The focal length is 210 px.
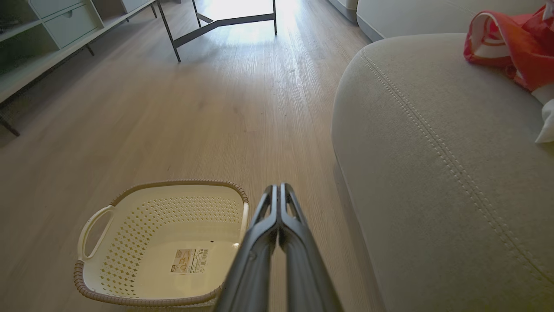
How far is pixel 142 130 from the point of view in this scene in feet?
2.852

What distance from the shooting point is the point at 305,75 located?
106.7 cm

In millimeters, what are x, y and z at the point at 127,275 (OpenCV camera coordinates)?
(-323, 259, 452)

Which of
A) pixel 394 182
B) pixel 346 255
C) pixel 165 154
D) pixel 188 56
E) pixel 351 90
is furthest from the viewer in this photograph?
pixel 188 56

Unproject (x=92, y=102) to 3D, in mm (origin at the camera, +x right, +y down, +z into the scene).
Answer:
(-959, -279, 1076)

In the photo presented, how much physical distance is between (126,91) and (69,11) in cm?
66.7

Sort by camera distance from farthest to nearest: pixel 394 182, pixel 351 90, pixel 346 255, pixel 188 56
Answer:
pixel 188 56 > pixel 346 255 > pixel 351 90 > pixel 394 182

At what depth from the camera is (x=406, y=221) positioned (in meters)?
0.254

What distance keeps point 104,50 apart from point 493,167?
2260mm

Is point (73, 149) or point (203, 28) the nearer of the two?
point (73, 149)

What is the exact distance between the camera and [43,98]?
3.815 ft

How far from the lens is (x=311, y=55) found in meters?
1.228

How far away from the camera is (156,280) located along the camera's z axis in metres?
0.466

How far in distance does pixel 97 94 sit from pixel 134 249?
3.505 feet

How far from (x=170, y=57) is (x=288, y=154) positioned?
1.195m

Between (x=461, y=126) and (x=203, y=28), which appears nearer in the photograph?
(x=461, y=126)

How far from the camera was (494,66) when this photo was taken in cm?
26.3

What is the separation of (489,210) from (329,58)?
117.5 cm

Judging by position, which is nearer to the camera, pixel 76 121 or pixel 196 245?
pixel 196 245

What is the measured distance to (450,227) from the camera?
0.647ft

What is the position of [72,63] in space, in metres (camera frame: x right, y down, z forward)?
(-1.522, -0.691, 1.516)

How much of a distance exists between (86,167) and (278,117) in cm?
72.7

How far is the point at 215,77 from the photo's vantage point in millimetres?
1132
